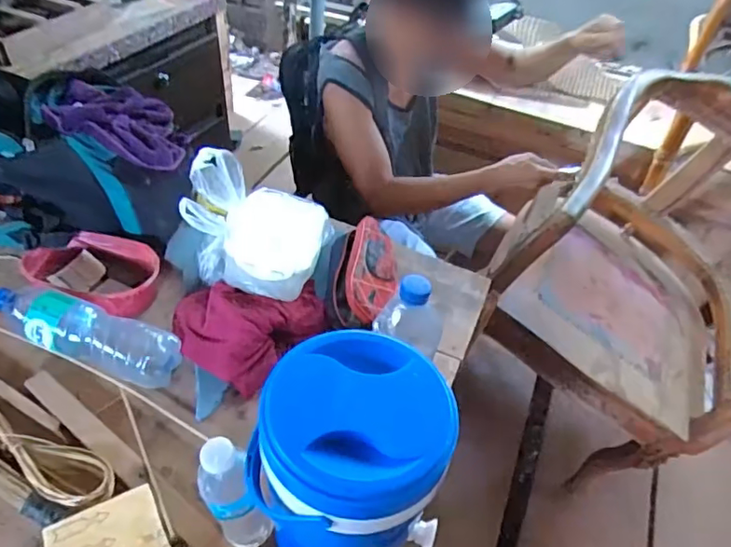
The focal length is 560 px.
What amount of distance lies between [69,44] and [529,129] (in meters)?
1.200

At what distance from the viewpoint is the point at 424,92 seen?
1314 mm

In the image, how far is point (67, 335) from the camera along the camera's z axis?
0.737m

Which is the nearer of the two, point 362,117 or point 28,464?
point 28,464

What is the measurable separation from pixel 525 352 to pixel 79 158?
912 millimetres

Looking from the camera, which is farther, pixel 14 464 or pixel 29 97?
pixel 29 97

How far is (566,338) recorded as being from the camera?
115.9cm

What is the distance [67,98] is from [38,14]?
0.356m

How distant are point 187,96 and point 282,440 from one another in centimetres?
111.8

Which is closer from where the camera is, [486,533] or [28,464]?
[28,464]

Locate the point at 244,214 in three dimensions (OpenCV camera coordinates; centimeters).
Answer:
(-17.3, -8.4, 80.9)

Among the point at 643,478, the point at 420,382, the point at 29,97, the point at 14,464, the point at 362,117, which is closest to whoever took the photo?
the point at 420,382

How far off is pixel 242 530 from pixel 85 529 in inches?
6.49

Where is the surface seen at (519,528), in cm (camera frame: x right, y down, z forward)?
(37.5, 62.1, 137.6)

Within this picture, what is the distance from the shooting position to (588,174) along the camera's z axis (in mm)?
1019

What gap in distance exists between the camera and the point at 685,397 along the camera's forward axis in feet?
3.913

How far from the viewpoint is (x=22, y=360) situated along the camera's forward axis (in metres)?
0.765

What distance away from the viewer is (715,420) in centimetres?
111.3

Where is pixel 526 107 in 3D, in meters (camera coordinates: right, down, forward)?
(0.488, -0.504, 1.720)

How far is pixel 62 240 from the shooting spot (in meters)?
0.856

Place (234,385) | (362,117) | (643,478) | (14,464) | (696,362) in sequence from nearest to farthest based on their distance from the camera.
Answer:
1. (14,464)
2. (234,385)
3. (362,117)
4. (696,362)
5. (643,478)

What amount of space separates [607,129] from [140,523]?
994 millimetres

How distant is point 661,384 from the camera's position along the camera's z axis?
1.207 meters
